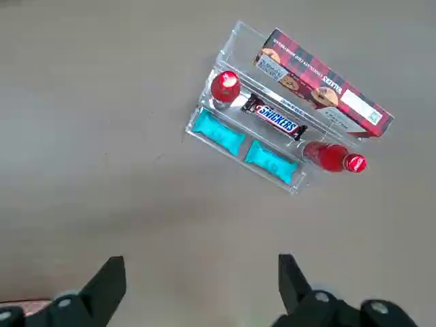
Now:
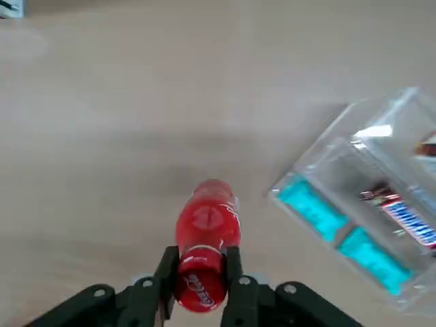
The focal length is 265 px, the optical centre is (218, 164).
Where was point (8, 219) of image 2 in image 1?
out of view
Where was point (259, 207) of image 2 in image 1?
[181, 141]
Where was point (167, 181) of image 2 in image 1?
[104, 137]
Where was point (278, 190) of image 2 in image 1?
[191, 124]
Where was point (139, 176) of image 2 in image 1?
[80, 137]
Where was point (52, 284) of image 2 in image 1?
[19, 252]
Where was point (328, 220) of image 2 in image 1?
[229, 136]
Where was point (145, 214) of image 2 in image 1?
[91, 168]
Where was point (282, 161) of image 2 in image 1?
[190, 102]
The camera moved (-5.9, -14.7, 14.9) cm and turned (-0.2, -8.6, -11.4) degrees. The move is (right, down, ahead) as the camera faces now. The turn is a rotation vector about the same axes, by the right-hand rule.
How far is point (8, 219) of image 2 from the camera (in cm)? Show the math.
In image 1: out of view, so can't triangulate
Depth by eye: about 59.7 cm
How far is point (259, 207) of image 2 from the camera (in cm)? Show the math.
In image 1: (181, 141)
Lens distortion: small
With the camera's turn undone = (181, 141) rotated by (0.2, 8.6, 11.4) degrees = (226, 137)
Parallax in y = 137 - 207 = -70 px
Pixels from centre = 137 - 164 = -27 px
Depth = (focal length * move down - pixels from centre * move ahead) / parallax = (265 * (-14.7) - (-27) * 14.9) / (-70) = (-3895.5 - (-402.3)) / (-70) = -3493.2 / (-70) = 49.9 cm
